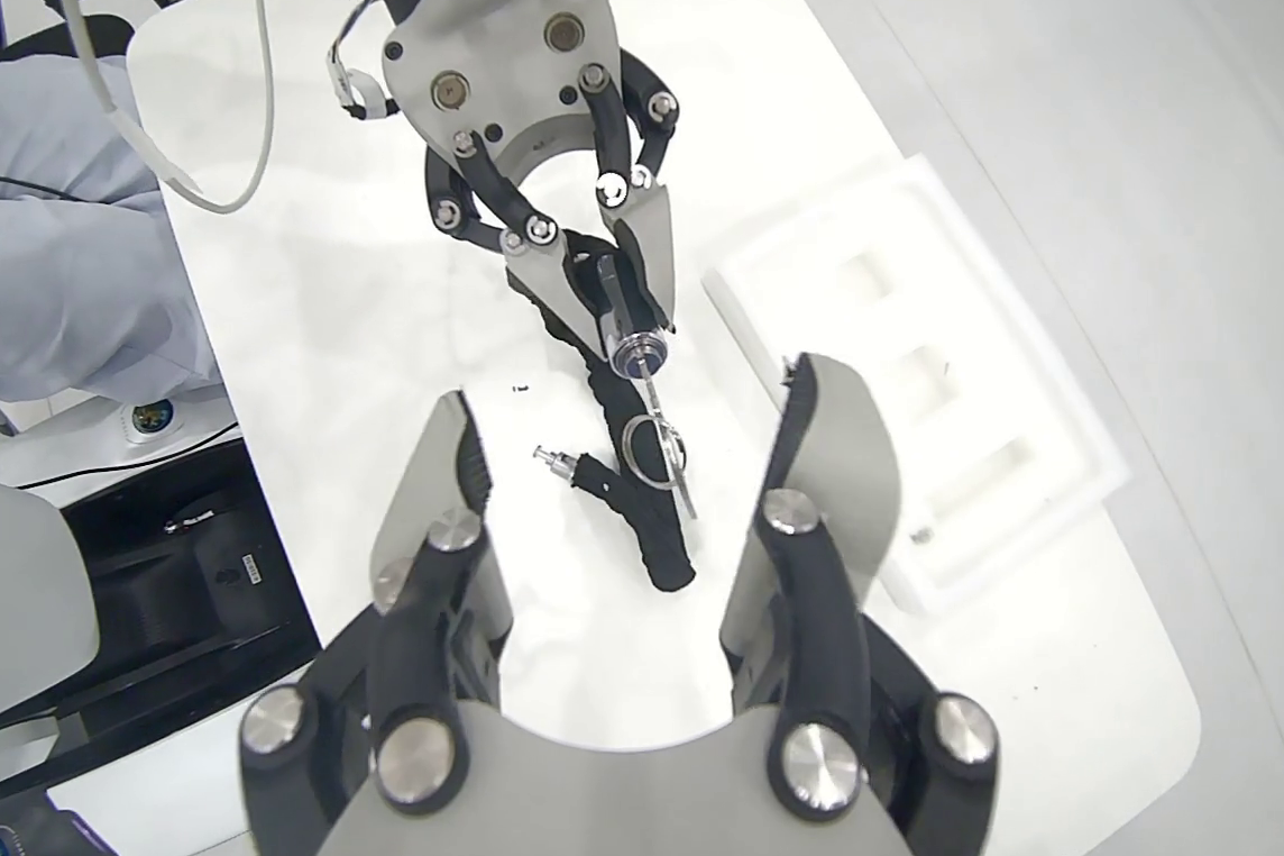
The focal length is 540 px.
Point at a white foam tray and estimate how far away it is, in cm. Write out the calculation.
Position in the image: (877, 276)
Edge pixels: (810, 204), (1026, 556)
Apparent size = √((1026 - 810)² + (556 - 204)²) = 413 px
Real size ≈ 31.2 cm
Depth = focal length × real size / apparent size = 540 × 31.2 / 413 = 40.8 cm
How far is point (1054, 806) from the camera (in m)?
0.388
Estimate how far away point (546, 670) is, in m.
0.391
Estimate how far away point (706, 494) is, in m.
0.418
